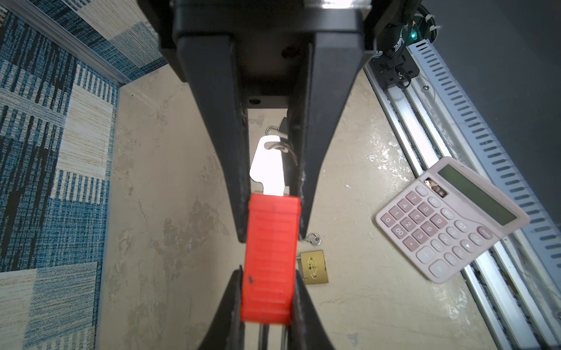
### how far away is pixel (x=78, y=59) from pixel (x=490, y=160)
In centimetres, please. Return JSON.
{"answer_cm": 102.7}

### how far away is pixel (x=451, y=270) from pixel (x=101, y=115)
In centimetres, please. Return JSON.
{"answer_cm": 91.5}

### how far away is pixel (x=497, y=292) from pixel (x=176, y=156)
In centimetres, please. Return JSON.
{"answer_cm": 63.6}

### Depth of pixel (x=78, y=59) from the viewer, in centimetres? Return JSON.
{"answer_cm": 60.1}

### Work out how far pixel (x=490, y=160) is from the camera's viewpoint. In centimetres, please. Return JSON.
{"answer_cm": 31.5}

